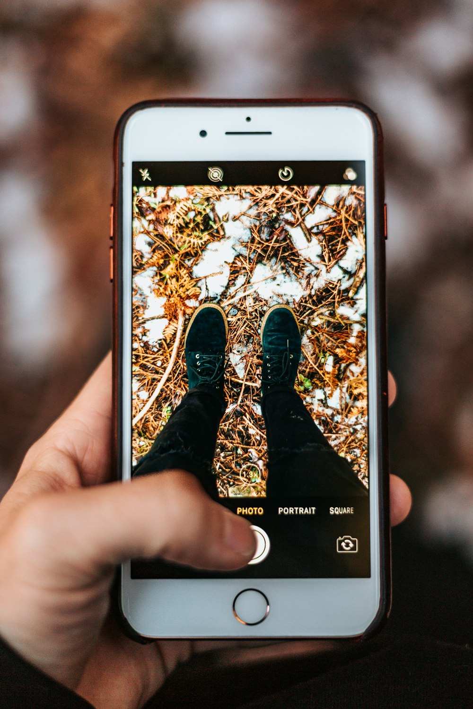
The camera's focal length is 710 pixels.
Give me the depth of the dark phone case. Estimated at 209 millimetres.
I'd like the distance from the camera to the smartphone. I'd estimate 211 millimetres.
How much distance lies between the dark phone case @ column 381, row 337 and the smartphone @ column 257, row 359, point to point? Estimated: 37 millimetres.
